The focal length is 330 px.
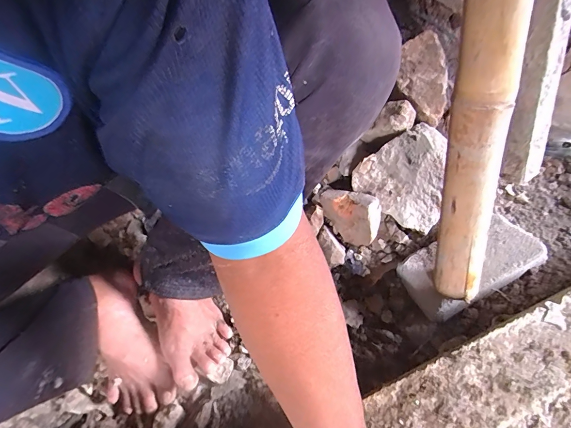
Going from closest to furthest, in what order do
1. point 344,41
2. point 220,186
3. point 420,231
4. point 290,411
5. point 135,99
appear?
1. point 135,99
2. point 220,186
3. point 344,41
4. point 290,411
5. point 420,231

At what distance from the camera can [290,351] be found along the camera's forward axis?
25.2 centimetres

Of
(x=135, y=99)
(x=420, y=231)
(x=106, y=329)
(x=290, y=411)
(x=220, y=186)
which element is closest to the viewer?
(x=135, y=99)

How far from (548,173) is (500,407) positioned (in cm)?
43.1

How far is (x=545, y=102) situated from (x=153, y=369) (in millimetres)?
568

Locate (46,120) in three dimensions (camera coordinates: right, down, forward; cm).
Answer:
(-12.9, -5.0, 18.0)

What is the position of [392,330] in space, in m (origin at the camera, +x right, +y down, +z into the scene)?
(0.163, 0.177, 0.508)

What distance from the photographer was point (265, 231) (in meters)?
0.219

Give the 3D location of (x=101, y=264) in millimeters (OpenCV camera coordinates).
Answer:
(-312, 86, 566)

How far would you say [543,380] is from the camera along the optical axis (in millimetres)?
353

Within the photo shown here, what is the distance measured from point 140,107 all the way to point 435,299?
1.534ft

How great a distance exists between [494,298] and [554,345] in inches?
4.41

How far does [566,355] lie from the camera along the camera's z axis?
363mm

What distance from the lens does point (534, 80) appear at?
1.055 ft

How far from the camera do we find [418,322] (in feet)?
1.663

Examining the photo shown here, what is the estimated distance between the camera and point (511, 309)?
1.502 ft

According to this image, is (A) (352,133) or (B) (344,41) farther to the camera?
(A) (352,133)

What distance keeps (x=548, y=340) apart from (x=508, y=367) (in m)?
0.057

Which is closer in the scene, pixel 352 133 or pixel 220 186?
pixel 220 186

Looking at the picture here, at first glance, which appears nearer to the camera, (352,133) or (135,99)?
(135,99)

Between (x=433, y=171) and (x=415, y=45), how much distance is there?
246 mm

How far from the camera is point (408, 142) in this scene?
548 millimetres

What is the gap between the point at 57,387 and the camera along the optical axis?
42.3cm
